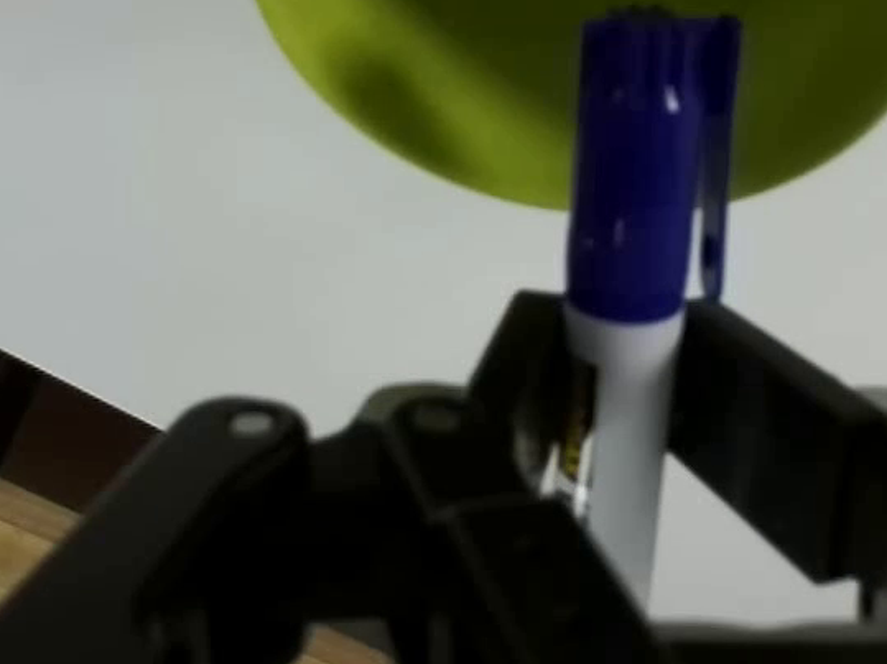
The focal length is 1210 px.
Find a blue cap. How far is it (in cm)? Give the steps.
Pixel: (654, 61)
Edge pixels: (638, 321), (664, 12)
Apparent size = √((664 - 638)² + (321 - 12)²) = 310 px
Physical size ≈ 3.8 cm
Depth = focal length · physical size / apparent size = 1210 · 3.8 / 310 = 14.8 cm
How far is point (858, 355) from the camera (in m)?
0.369
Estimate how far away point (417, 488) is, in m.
0.112
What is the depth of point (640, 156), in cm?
14.4
